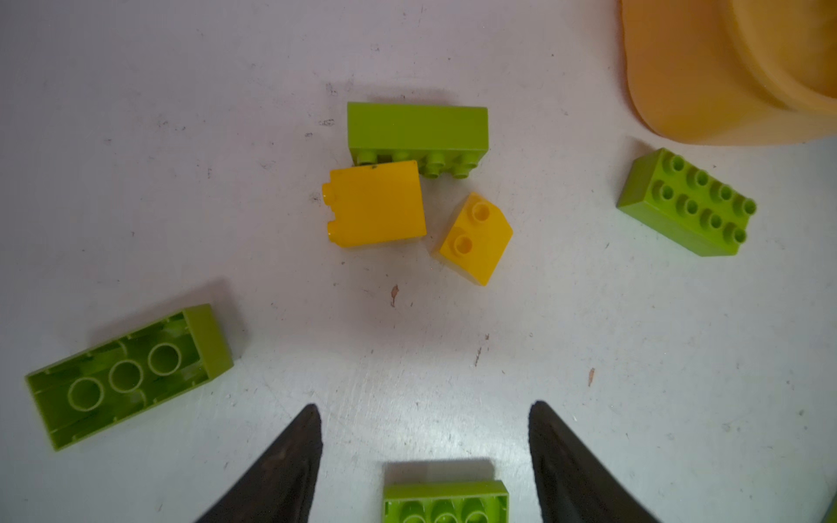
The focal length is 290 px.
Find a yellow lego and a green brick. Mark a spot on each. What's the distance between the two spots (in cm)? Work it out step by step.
Yellow lego: pixel (373, 195), depth ≈ 12.8 cm
Green brick: pixel (434, 135), depth ≈ 13.2 cm
Gap across the image ≈ 3.7 cm
Depth gap = 13.2 - 12.8 = 0.4 cm
Straight-line distance = sqrt(gap across the image^2 + depth gap^2) = sqrt(3.7^2 + 0.4^2) = 3.7 cm
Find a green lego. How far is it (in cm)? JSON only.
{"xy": [675, 198], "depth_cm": 15.9}
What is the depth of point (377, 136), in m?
0.129
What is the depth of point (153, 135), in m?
0.146
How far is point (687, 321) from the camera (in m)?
0.179
